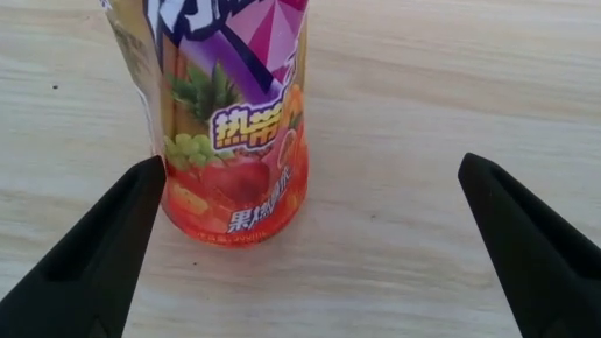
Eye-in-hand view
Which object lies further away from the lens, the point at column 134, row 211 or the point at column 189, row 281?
The point at column 189, row 281, by depth.
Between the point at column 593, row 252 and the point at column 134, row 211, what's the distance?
~4.2 inches
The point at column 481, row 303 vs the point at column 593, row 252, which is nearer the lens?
The nearer one is the point at column 593, row 252.
